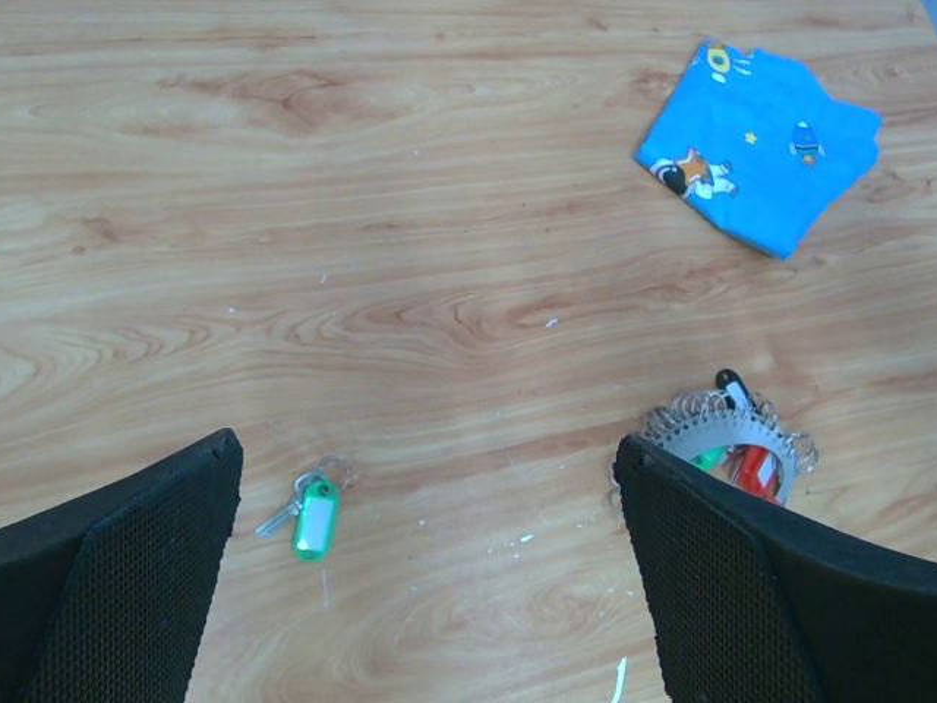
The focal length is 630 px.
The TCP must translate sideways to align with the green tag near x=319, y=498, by 7 cm to the left.
